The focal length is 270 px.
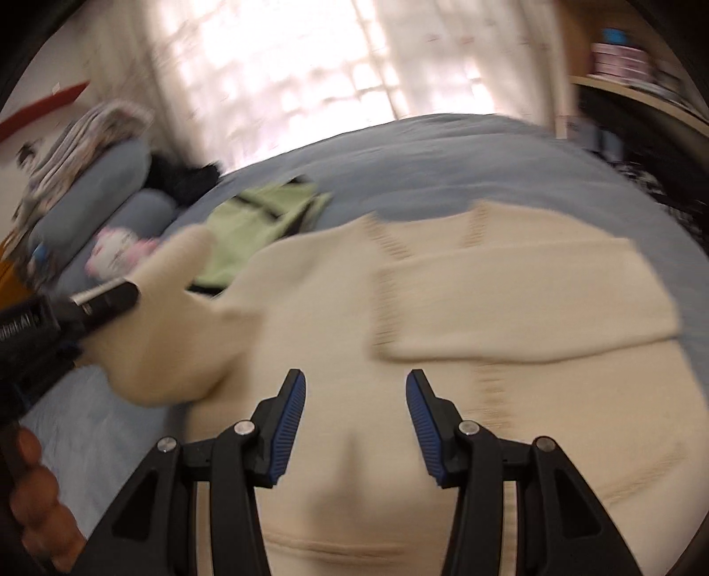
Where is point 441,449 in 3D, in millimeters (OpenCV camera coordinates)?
(25, 42, 69)

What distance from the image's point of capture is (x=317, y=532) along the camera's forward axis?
0.454 feet

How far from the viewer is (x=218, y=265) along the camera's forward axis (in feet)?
1.412

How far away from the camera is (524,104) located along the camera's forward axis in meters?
0.762

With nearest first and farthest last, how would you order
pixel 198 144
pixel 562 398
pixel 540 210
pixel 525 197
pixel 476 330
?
pixel 562 398
pixel 476 330
pixel 540 210
pixel 525 197
pixel 198 144

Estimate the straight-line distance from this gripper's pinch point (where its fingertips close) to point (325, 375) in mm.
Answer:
115

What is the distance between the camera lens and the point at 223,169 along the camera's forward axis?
1131 millimetres

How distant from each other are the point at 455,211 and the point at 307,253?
238 mm

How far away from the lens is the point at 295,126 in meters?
1.036

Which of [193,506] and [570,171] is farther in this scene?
[570,171]

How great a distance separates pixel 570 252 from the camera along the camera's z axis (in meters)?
0.260

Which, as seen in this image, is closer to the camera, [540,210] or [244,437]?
[244,437]

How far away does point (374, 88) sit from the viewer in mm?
910

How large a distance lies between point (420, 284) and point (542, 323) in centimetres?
13.7

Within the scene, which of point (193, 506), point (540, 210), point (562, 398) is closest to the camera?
point (193, 506)

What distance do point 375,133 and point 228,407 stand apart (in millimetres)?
1011

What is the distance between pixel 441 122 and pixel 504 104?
0.419 metres

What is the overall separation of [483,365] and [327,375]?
135 mm

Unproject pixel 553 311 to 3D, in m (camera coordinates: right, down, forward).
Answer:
(0.193, 0.006, 0.216)

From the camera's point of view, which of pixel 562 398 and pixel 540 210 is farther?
pixel 540 210

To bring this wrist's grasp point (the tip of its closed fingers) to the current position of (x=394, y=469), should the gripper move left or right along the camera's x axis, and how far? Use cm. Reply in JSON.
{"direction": "right", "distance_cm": 2.5}

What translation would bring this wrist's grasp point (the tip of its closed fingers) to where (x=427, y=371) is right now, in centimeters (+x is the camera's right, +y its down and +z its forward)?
(5.8, 1.8, 8.7)

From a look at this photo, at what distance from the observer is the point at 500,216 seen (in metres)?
0.343

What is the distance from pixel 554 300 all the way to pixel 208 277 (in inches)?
19.51

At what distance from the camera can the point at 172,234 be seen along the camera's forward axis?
730mm

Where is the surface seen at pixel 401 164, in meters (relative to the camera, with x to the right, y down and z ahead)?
(0.106, -0.331, 0.572)

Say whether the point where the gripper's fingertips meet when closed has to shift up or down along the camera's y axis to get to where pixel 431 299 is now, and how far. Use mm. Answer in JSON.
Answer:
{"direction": "up", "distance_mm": 43}
